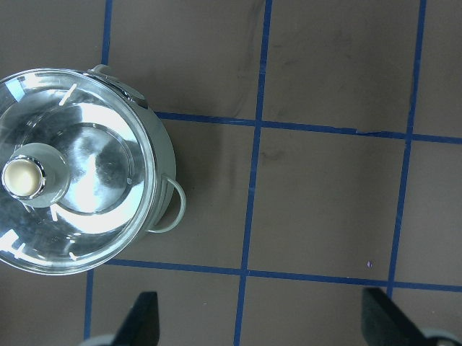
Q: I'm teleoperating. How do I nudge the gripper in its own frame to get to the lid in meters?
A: left 0.216 m, up 0.041 m, forward 0.283 m
